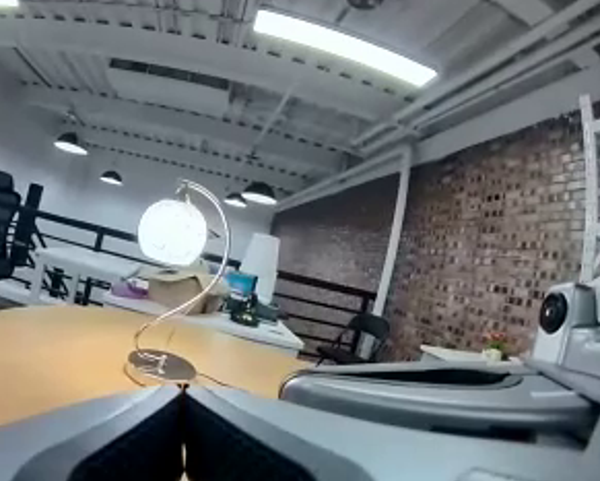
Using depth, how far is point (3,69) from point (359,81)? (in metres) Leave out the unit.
4.93
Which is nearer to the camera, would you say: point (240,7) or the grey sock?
grey sock not visible
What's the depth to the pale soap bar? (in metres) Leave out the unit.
pale soap bar not found
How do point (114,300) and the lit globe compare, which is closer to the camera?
lit globe
